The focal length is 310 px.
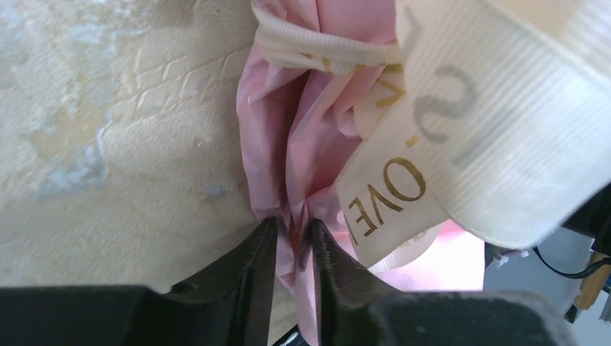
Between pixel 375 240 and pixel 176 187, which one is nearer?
pixel 375 240

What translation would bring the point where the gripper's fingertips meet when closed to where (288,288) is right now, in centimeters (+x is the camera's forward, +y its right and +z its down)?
(1.4, -0.3, 3.5)

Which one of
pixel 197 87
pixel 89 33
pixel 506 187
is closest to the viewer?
pixel 506 187

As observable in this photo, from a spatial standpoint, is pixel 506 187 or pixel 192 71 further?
pixel 192 71

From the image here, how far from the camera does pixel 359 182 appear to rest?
0.299 feet

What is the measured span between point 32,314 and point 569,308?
2.989 feet

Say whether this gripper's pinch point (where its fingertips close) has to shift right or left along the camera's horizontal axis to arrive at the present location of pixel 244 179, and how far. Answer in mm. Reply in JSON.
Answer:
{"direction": "left", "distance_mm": 21}

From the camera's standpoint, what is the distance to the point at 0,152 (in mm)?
89

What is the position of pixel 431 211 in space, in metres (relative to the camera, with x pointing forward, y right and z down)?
(0.075, 0.030, 0.009)

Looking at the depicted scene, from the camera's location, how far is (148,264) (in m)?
0.12

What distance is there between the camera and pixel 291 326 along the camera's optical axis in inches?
7.34

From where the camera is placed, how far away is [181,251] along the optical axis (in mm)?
131

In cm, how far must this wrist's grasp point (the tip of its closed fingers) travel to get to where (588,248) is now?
67.8

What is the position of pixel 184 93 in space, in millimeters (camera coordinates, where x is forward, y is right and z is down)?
(112, -46, -30)

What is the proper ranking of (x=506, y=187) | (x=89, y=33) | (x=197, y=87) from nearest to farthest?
(x=506, y=187)
(x=89, y=33)
(x=197, y=87)

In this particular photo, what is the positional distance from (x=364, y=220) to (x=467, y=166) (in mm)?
40

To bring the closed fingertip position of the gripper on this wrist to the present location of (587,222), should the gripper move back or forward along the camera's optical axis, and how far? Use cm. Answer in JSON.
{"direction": "forward", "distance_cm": 10.4}

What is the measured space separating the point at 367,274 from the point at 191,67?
0.09m

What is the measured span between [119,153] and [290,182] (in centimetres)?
6.2

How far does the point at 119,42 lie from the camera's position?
0.10m

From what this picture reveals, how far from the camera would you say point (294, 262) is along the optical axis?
5.98 inches

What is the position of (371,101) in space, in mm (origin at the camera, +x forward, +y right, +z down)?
(104, 20, -25)

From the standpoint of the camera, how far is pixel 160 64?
10.4cm

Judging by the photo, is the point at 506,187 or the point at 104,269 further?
the point at 104,269

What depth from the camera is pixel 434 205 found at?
7.3 centimetres

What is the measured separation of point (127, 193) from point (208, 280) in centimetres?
5.6

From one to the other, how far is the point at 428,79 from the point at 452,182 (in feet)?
0.07
